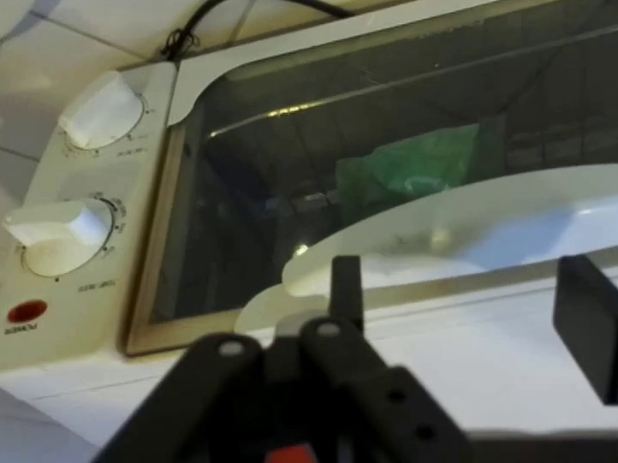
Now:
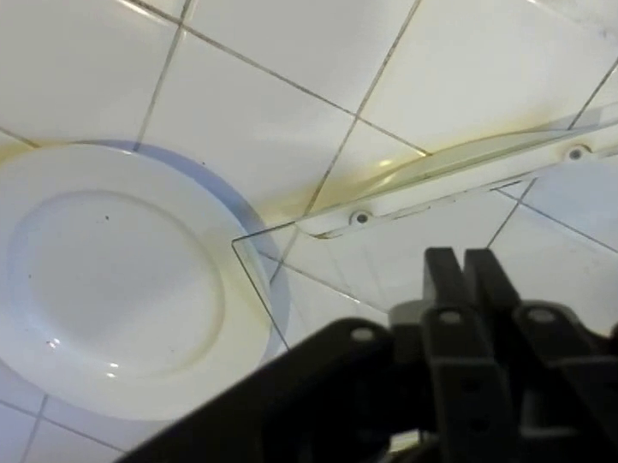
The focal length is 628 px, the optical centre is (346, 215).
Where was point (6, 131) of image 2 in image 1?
out of view
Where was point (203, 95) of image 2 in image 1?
out of view
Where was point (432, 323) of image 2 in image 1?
on the gripper
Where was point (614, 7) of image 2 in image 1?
out of view
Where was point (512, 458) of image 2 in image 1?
on the gripper
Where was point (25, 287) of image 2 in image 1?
out of view
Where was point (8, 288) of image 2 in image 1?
out of view
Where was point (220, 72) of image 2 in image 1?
out of view
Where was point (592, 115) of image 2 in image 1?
out of view
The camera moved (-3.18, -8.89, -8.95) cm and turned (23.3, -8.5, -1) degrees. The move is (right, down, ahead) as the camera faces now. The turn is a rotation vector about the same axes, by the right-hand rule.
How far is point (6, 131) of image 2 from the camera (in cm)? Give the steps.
In image 1: out of view, so can't triangulate
Depth ≈ 38.9 cm
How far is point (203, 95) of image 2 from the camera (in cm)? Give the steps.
In image 1: out of view, so can't triangulate
Depth ≈ 36.9 cm
